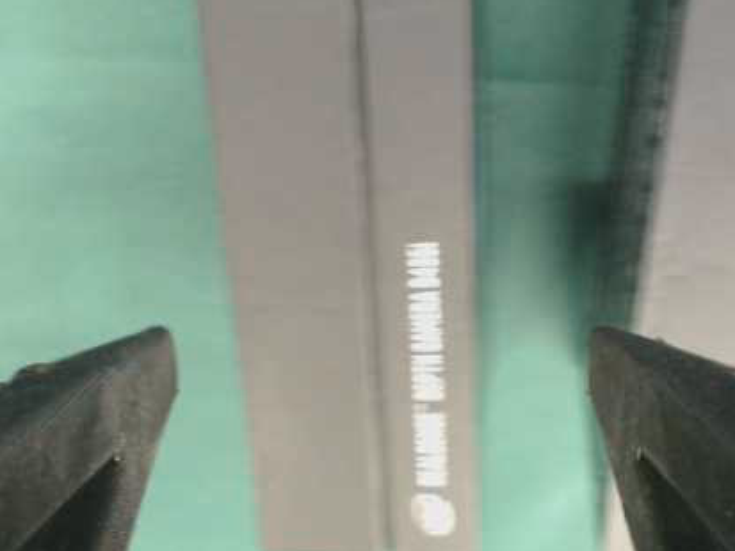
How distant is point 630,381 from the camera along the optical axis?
0.449 ft

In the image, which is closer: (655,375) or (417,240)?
(655,375)

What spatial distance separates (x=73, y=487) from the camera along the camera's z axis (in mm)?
120

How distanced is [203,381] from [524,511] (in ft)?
0.36

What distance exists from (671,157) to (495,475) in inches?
6.52

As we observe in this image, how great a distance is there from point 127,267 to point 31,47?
0.07 metres

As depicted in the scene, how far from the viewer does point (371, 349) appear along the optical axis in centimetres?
25.6

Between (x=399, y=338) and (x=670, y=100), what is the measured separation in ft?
0.25

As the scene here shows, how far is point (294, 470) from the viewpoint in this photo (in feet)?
0.89

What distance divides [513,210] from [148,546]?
0.569 ft

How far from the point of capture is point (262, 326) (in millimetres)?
256

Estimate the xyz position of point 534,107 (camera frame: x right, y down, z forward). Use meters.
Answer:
(0.046, -0.046, 0.317)

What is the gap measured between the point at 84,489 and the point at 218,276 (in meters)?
0.22

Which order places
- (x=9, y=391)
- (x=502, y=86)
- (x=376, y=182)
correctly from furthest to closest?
(x=502, y=86)
(x=376, y=182)
(x=9, y=391)

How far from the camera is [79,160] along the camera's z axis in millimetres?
338

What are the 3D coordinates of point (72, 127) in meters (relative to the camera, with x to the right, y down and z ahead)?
(-0.084, -0.042, 0.335)

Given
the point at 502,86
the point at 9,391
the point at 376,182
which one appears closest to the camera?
the point at 9,391

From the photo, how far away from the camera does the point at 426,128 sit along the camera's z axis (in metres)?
0.23

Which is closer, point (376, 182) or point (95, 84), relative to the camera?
point (376, 182)

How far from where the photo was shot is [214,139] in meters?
0.24

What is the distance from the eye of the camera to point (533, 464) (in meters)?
0.36

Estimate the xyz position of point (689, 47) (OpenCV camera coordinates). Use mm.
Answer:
(60, -43, 218)

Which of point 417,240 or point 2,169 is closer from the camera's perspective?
point 417,240
